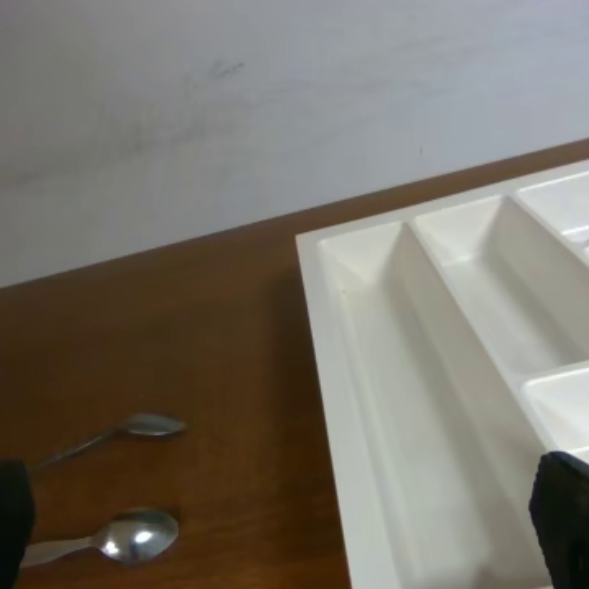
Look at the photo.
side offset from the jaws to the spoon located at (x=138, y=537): 79 mm left.
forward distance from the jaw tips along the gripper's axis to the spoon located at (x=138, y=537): 127 mm.
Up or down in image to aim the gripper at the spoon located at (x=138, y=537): Down.
